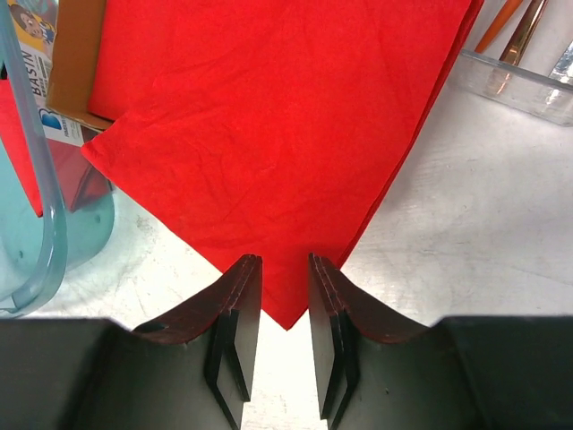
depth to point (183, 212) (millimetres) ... 216
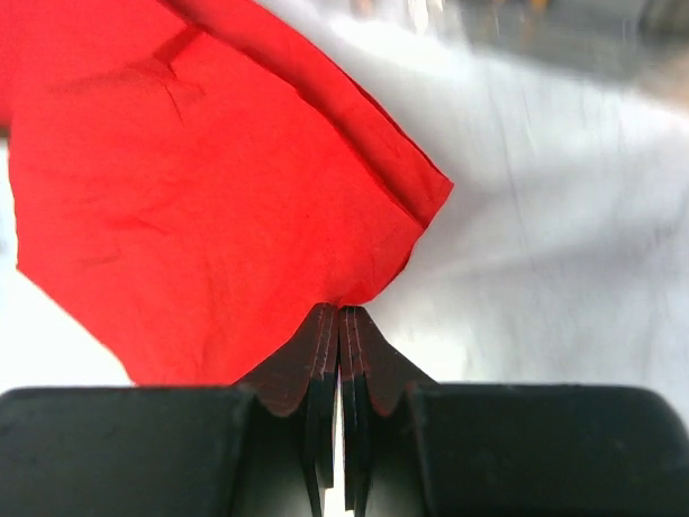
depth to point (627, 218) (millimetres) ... 192
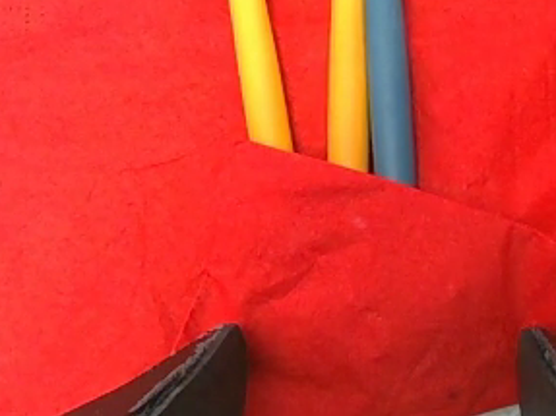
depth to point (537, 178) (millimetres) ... 152
